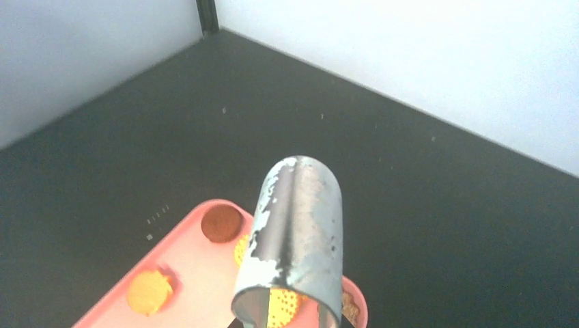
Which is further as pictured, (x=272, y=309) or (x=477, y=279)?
(x=477, y=279)

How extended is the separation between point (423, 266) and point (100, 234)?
368mm

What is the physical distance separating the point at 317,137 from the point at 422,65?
0.642 feet

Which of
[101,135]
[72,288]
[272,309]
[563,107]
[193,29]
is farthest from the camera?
[193,29]

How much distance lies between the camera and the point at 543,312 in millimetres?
293

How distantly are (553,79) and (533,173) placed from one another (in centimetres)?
12.6

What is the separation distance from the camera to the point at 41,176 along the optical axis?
392 millimetres

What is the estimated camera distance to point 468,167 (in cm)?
41.1

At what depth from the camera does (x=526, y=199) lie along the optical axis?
377 mm

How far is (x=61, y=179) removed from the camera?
0.39 m

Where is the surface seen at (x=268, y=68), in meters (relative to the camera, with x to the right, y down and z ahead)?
(-0.033, -0.182, 0.557)

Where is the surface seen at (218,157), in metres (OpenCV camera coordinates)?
(-0.095, -0.011, 0.416)

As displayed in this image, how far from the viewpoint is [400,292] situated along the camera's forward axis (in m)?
0.30

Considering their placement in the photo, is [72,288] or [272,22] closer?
[72,288]

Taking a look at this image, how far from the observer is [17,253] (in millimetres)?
324

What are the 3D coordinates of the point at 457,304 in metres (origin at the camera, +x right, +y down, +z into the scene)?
(0.174, 0.141, 0.296)

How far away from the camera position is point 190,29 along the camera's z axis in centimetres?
65.2

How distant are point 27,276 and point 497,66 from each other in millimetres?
613

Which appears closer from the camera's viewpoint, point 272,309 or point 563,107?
point 272,309

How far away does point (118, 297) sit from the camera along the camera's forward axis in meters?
0.29

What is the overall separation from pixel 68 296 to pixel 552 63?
1.977 feet

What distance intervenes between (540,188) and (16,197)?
2.236 feet

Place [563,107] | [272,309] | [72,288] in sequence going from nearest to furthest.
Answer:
[272,309] → [72,288] → [563,107]
